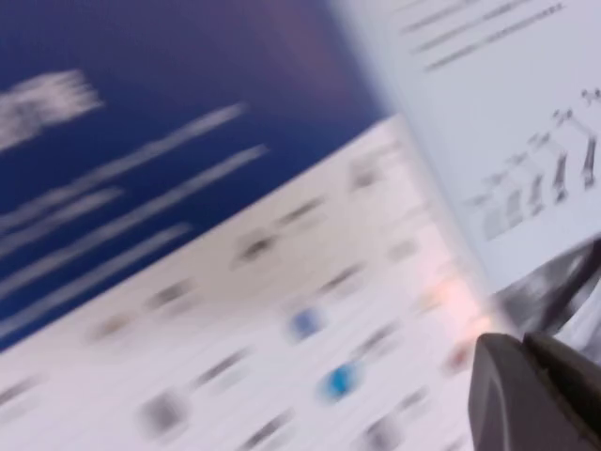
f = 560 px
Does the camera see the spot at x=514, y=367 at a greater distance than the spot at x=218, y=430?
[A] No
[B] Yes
A
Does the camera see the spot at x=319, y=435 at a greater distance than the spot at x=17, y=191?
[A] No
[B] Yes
B
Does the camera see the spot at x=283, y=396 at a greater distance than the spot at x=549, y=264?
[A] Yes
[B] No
B
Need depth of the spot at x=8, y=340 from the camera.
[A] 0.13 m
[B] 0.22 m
A
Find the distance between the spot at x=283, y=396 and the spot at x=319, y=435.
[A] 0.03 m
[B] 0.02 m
B
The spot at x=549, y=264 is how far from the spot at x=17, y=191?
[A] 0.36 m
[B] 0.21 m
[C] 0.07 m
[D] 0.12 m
B
